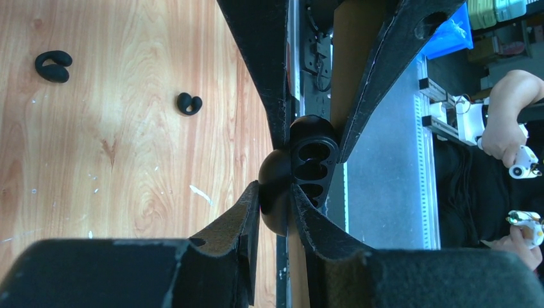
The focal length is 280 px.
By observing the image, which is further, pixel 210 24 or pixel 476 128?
pixel 476 128

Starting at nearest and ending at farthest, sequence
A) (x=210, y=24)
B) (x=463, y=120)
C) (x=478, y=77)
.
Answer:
(x=210, y=24) → (x=463, y=120) → (x=478, y=77)

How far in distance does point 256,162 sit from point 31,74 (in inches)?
9.07

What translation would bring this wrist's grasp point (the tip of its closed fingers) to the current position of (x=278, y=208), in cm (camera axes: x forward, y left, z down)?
(-1.8, -0.2, 0.7)

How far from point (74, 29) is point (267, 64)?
0.24 metres

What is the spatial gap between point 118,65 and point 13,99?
0.272 feet

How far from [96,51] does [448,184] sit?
1.04 meters

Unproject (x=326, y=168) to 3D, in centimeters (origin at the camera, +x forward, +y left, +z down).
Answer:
(13.2, -2.4, 0.6)

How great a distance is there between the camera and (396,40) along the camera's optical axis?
0.281ft

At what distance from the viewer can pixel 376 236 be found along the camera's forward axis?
540 millimetres

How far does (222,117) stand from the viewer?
0.33 metres

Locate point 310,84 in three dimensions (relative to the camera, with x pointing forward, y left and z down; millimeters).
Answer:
(448, -55, -117)

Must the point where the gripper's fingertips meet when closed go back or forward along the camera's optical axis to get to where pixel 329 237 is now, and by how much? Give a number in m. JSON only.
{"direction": "back", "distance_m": 0.070}

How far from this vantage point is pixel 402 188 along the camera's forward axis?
0.64m

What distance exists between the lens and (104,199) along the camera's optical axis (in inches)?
9.41

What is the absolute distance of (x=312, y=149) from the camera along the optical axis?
13.0 centimetres

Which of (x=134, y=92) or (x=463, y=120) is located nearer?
(x=134, y=92)

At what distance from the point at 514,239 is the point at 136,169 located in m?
0.92

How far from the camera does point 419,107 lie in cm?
76.4

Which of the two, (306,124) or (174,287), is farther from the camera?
(306,124)

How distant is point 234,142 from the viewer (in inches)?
13.30

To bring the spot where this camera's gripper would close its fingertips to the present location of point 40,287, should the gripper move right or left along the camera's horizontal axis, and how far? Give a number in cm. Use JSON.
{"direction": "left", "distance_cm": 2.5}

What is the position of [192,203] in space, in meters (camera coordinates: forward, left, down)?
(0.294, 0.090, 0.049)

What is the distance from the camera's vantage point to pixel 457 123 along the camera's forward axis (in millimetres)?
930

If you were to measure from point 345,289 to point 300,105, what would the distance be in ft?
1.32

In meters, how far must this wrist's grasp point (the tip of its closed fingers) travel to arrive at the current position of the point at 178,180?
0.17

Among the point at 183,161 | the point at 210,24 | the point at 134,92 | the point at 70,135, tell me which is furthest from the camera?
the point at 210,24
